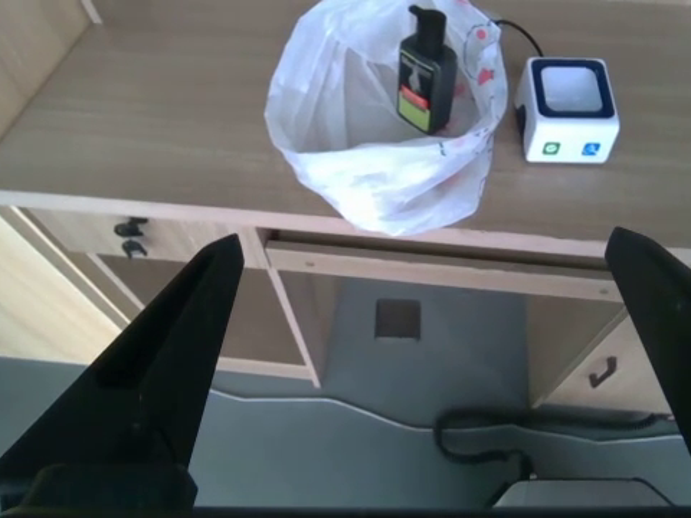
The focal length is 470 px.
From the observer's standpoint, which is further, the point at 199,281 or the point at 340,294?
the point at 340,294

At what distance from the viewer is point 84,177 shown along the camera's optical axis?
55.2 centimetres

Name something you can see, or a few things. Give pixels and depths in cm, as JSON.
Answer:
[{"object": "bag", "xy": [379, 187], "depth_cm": 45.9}]

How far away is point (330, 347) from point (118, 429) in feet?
3.69

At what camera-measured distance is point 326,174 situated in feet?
1.49

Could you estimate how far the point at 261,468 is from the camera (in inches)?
41.23

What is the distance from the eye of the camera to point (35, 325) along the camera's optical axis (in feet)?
3.12

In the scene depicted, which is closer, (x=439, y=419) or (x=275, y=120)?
(x=275, y=120)

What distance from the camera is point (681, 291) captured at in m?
0.09

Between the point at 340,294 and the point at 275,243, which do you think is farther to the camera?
the point at 340,294

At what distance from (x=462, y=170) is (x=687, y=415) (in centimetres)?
41.7

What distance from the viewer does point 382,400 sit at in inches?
43.58

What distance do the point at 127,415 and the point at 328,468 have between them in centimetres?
105.5

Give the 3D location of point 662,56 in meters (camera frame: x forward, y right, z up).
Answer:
(0.642, 0.453, 0.289)

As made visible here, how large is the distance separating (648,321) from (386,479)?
3.374 ft

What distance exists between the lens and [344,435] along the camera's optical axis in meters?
1.07

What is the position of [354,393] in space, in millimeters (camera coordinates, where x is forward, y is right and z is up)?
(1119, 24, -323)

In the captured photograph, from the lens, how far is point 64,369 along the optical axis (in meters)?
1.21
